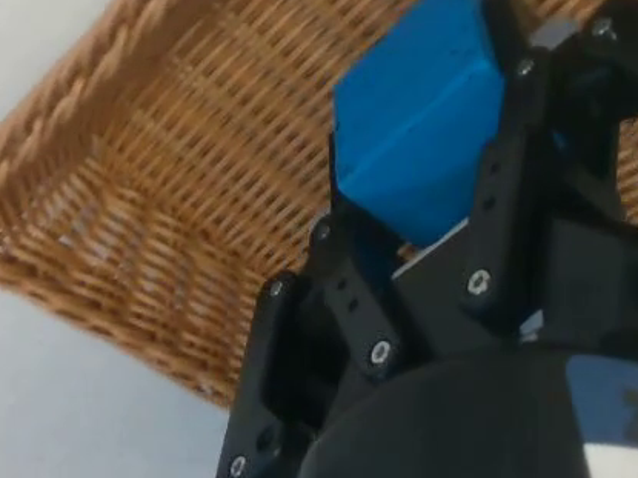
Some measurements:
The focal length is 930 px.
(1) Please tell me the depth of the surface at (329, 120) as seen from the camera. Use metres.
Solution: 0.336 metres
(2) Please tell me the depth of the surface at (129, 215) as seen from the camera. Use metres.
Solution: 0.370 metres
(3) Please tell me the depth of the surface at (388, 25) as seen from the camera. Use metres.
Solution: 0.310 metres
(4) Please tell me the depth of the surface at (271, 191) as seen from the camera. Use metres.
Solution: 0.362 metres
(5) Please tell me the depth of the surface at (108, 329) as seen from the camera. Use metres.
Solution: 0.357 metres
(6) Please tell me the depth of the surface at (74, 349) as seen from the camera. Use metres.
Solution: 0.474 metres
